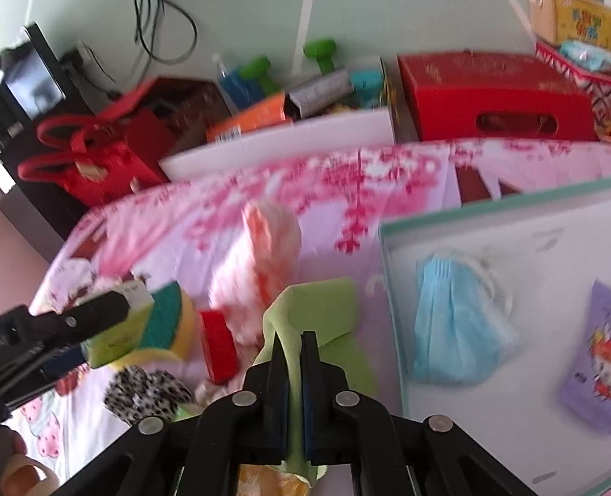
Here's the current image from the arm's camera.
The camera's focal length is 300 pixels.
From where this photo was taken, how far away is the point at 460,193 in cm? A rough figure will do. Estimated at 27 centimeters.
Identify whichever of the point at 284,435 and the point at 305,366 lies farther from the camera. That would be the point at 305,366.
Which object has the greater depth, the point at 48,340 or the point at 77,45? Farther: the point at 77,45
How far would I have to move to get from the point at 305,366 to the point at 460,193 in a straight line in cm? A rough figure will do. roughly 25 centimeters
